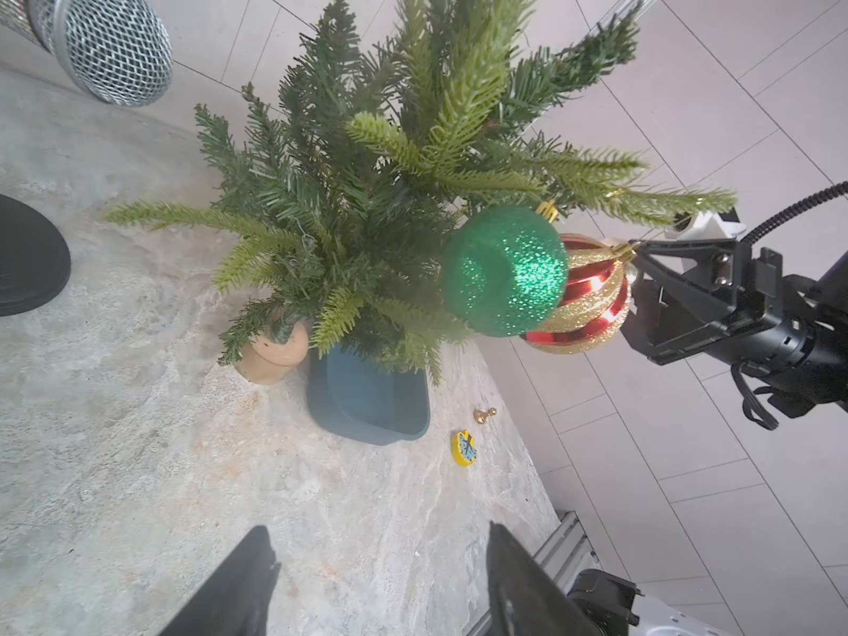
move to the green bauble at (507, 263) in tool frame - 0.051 m to the right, 0.045 m up, 0.080 m forward
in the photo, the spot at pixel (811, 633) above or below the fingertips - below
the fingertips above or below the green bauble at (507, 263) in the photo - below
